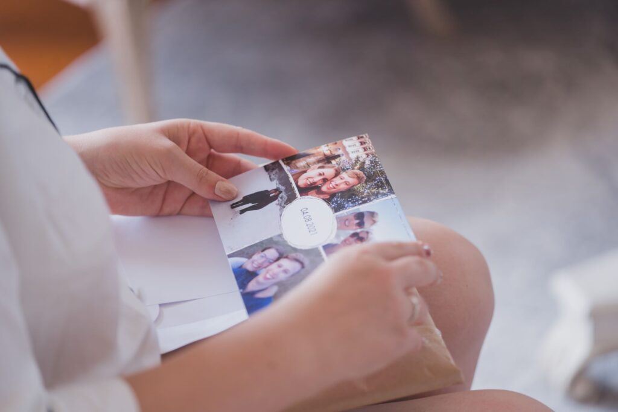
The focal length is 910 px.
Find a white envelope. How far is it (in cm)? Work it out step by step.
Pixel: (172, 257)
Edge pixels: (114, 239), (233, 278)
Size in the image = √((233 − 114)² + (278 − 239)²) = 125 px
Real size ≈ 9.9 cm
Distance = focal length × real size ÷ size in the image = 910 × 9.9 ÷ 125 = 72.1 cm
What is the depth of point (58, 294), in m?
0.56
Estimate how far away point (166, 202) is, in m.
0.76
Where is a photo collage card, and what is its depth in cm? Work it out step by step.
Pixel: (305, 216)
Edge pixels: (229, 259), (383, 172)
Size in the image = √((383 − 229)² + (259 − 172)²) = 177 px
Real size ≈ 13.5 cm
Distance = focal length × real size ÷ size in the image = 910 × 13.5 ÷ 177 = 69.4 cm
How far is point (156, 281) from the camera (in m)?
0.71
